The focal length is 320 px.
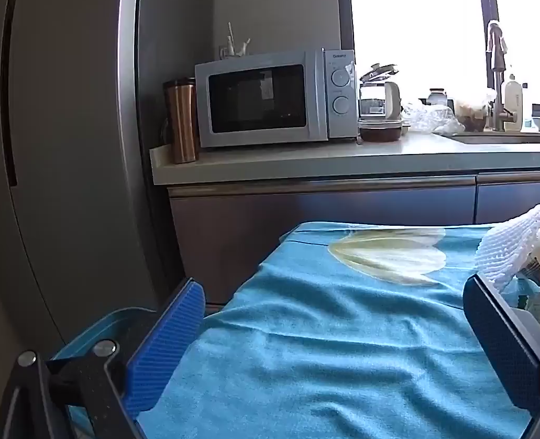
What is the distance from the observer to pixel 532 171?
56.4 cm

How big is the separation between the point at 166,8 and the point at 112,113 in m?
0.372

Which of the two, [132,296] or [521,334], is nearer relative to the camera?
[521,334]

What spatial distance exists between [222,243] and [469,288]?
68.4 cm

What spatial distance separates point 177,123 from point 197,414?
65.6 centimetres

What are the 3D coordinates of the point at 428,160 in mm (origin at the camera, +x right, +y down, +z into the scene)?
(327, -122, 607)

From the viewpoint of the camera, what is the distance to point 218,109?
0.852 metres

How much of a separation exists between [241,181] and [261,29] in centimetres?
72.9

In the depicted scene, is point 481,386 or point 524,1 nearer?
point 481,386

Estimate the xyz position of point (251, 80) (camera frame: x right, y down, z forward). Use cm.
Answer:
(-6.0, -36.2, 80.1)

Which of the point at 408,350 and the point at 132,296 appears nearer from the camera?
the point at 408,350

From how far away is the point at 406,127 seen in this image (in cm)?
98.0

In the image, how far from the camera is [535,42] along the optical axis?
94.6 cm

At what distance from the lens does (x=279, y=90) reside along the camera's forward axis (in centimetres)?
78.6

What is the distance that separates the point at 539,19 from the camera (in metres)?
0.894

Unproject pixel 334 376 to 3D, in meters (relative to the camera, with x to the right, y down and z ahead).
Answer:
(0.043, 0.118, 0.218)

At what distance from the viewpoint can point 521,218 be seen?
24.4 centimetres

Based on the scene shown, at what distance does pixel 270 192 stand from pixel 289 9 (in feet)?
2.637

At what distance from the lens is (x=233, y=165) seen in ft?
2.248

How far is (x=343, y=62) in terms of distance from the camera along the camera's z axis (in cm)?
74.9

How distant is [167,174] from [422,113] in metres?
0.848

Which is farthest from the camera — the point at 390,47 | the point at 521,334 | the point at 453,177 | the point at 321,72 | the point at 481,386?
the point at 390,47

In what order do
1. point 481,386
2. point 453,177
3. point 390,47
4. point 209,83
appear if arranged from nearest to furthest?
point 481,386
point 453,177
point 209,83
point 390,47
